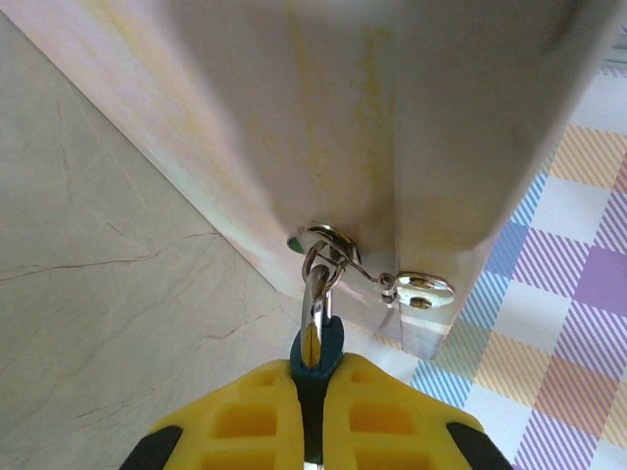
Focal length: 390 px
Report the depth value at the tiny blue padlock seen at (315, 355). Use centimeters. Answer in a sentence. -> Relative to the camera, the tiny blue padlock seen at (315, 355) sits at a depth of 8.2 cm.
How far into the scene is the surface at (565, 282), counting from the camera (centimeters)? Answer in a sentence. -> The surface at (565, 282) appears at a camera distance of 58.3 cm.
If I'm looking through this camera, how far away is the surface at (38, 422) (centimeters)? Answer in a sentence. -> The camera sees the surface at (38, 422) at a depth of 9.9 cm.
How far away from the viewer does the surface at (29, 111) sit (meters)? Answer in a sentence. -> Along the camera's viewing axis, the surface at (29, 111) is 0.073 m out.
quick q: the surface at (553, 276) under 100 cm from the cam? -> yes
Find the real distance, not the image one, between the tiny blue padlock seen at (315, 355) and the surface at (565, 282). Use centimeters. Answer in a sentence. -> The actual distance between the tiny blue padlock seen at (315, 355) and the surface at (565, 282) is close to 63.8 cm.
